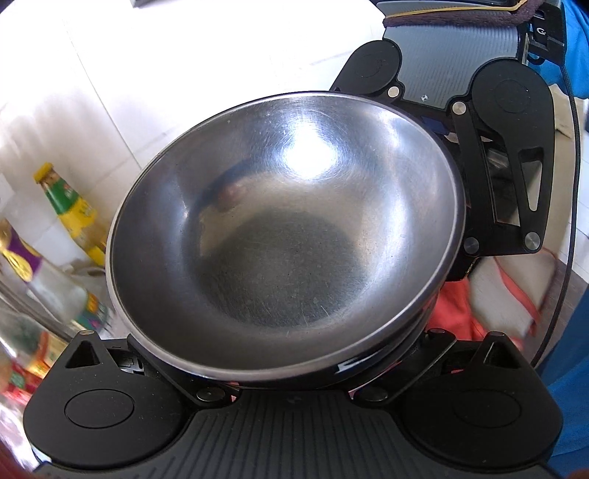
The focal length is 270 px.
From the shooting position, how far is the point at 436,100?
99 mm

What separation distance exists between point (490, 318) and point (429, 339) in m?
0.212

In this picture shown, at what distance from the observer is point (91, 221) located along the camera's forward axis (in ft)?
1.070

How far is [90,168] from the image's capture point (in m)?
0.337

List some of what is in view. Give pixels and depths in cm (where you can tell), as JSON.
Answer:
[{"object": "top bowl", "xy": [283, 235]}, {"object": "red cloth", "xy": [457, 309], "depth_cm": 24.6}]

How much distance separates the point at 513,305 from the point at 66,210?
57.1 cm

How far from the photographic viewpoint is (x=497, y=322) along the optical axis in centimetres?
21.7

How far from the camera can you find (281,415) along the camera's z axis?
5.4 cm

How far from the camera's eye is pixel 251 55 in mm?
387

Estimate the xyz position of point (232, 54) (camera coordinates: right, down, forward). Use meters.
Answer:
(-0.102, -0.325, 0.370)

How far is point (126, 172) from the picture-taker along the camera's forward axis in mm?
381

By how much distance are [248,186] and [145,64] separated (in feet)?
1.188

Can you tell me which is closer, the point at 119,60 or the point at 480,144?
the point at 480,144

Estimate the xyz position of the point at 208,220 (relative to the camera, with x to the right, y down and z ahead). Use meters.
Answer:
(-0.040, -0.013, 0.127)

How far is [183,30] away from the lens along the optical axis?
11.88 inches

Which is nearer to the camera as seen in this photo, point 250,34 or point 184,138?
point 184,138

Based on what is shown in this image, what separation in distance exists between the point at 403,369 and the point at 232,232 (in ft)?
0.305
